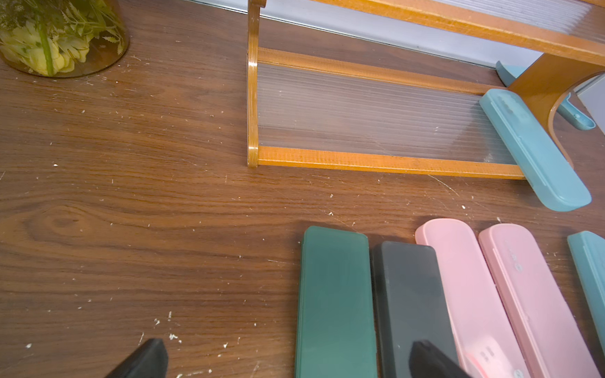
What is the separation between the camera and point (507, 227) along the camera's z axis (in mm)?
318

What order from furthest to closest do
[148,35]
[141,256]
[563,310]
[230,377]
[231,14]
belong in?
[231,14]
[148,35]
[563,310]
[141,256]
[230,377]

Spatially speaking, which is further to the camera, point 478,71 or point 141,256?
point 478,71

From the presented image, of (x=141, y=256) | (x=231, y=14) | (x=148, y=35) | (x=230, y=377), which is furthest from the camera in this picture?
(x=231, y=14)

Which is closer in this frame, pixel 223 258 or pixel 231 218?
pixel 223 258

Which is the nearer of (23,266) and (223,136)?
(23,266)

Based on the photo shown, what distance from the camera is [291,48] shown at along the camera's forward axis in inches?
16.74

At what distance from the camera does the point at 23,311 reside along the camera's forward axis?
0.17 metres

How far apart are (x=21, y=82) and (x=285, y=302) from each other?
382 mm

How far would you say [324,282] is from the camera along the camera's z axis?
21.7cm

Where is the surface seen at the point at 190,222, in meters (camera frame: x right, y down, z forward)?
(-0.118, 0.034, 0.239)

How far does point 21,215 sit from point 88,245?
67mm

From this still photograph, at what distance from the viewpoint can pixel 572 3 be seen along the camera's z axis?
30.2cm

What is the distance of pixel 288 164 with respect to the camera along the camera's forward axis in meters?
0.28

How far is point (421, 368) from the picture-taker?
0.264 feet

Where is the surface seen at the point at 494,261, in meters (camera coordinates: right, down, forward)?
(0.241, 0.087, 0.294)

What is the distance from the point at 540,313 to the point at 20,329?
51.3cm

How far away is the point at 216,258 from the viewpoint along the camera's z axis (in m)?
0.23

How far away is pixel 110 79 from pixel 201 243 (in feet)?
0.79

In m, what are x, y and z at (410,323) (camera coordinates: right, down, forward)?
(0.104, 0.122, 0.218)

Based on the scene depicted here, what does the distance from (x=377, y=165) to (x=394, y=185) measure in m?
0.04

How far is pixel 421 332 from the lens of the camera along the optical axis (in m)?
0.22

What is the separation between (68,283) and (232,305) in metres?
0.14
